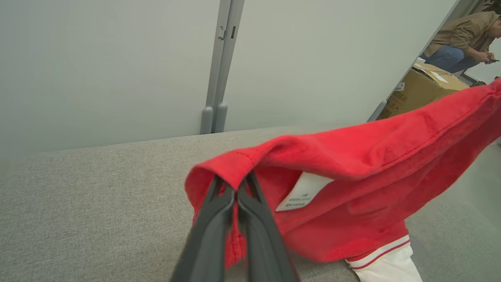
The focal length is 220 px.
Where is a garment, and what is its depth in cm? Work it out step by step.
Pixel: (461, 34)
Endpoints: (460, 18), (463, 51)
Span in the image = √((463 - 460)² + (51 - 18)²) = 33 px
True span ≈ 26.5 cm
Depth = focal length × true span / span in the image = 220 × 26.5 / 33 = 176.7 cm
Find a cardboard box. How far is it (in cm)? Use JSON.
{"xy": [428, 84], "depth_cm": 91.0}
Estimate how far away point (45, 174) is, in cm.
30.9
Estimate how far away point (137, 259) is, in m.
0.254
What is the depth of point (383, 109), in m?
1.107
